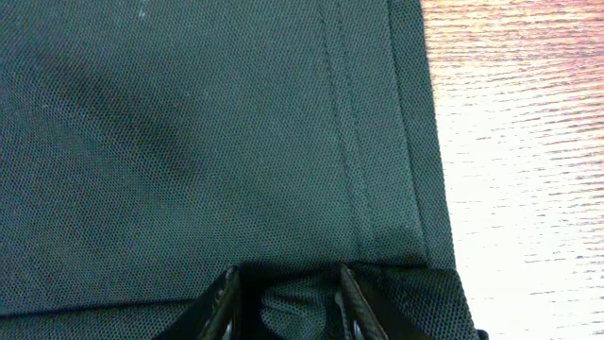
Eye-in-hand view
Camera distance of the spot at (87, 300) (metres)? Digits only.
0.096
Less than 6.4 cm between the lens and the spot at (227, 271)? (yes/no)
No
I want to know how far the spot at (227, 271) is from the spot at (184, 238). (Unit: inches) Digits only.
0.7
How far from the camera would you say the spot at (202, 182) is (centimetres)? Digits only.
9.4
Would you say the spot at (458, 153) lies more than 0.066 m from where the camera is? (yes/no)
Yes
